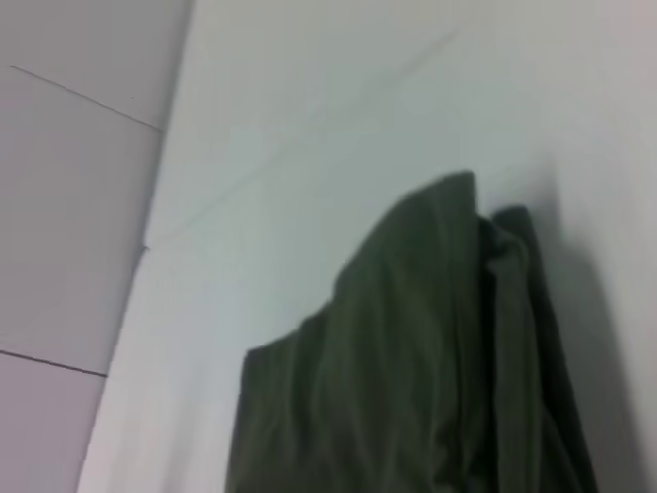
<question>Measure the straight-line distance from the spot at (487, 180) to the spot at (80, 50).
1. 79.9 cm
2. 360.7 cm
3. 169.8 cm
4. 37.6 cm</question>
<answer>1. 79.9 cm</answer>
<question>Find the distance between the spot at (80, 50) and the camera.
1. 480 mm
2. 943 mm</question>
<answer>2. 943 mm</answer>
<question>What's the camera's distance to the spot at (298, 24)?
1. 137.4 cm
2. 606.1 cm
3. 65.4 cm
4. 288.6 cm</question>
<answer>3. 65.4 cm</answer>
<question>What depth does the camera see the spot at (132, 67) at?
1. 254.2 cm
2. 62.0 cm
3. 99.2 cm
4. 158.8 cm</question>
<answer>3. 99.2 cm</answer>
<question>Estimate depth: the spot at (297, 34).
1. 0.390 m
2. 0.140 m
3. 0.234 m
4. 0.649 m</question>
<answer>4. 0.649 m</answer>
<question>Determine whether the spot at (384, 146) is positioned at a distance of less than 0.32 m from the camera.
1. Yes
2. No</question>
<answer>2. No</answer>
